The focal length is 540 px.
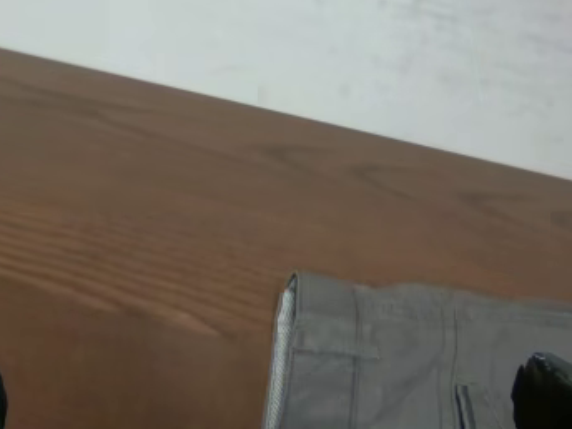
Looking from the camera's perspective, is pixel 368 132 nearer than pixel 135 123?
No

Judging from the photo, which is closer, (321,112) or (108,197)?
(108,197)

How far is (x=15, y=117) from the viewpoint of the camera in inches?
18.77

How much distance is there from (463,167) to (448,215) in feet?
0.38

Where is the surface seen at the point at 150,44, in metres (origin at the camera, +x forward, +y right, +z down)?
(0.572, -0.147, -0.185)

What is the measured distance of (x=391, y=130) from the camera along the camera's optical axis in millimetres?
607

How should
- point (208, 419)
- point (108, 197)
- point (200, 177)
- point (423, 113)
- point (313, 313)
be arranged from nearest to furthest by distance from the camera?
point (208, 419), point (313, 313), point (108, 197), point (200, 177), point (423, 113)

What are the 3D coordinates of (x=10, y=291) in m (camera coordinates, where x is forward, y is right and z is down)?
(0.313, -0.163, 0.046)

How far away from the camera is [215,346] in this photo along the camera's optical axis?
1.029 ft

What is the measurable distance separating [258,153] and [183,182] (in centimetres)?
9.4

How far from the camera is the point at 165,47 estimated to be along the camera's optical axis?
57.2 centimetres

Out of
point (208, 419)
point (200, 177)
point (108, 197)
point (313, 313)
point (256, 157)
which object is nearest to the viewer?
point (208, 419)

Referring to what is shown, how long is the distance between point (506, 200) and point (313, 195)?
8.20 inches

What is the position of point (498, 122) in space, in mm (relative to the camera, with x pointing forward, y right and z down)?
(592, 229, -101)

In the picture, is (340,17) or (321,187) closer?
(321,187)

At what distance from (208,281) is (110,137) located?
0.662 ft

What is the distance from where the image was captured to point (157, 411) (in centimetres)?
27.2

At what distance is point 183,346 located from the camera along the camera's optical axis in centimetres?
30.9

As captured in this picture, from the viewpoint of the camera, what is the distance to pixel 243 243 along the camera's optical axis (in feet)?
1.31

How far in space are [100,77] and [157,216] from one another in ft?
0.85

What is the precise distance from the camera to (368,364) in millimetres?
320

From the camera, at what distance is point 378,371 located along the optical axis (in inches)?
12.49

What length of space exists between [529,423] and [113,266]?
29.9 cm
